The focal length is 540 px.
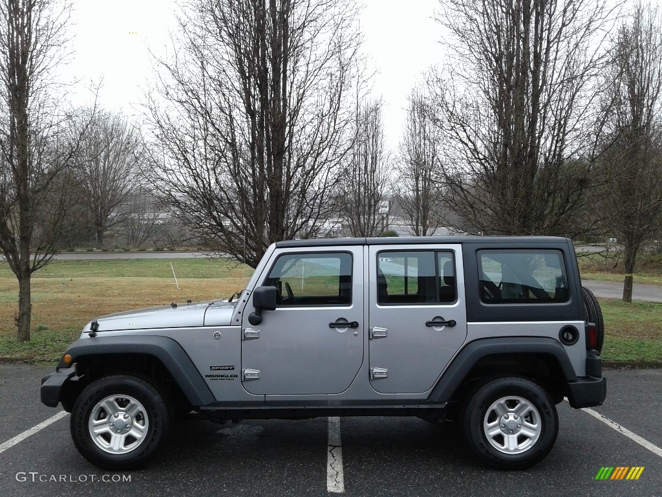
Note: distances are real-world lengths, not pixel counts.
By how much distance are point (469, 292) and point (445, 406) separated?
93cm

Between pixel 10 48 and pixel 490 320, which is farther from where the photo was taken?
pixel 10 48

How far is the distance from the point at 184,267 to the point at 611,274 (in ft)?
83.4

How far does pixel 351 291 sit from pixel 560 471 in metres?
2.16

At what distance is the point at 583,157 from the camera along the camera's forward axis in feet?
26.3

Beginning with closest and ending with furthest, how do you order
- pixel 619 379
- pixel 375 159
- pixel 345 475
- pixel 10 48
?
pixel 345 475 < pixel 619 379 < pixel 10 48 < pixel 375 159

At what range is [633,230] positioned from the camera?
46.5 ft

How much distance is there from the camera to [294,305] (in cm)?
438

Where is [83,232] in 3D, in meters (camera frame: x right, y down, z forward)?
(-4.71, -0.30, 10.24)

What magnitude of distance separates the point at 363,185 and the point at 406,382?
1207cm

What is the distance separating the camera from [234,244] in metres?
8.11

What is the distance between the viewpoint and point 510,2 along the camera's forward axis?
8.00 meters

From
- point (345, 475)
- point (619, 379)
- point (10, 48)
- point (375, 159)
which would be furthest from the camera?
point (375, 159)

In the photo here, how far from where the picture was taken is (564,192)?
798cm

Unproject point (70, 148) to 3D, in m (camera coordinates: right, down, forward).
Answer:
(-4.26, -1.63, 8.77)

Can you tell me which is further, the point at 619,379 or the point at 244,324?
the point at 619,379

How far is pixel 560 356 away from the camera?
4207 mm

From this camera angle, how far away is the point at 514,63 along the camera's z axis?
26.7ft

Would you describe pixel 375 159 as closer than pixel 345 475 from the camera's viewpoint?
No

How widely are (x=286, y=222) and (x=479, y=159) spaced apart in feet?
10.4

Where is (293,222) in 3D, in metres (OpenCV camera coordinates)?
(-0.57, -0.39, 8.20)

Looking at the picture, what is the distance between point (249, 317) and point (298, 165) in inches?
157

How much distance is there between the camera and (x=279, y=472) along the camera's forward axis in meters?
4.18
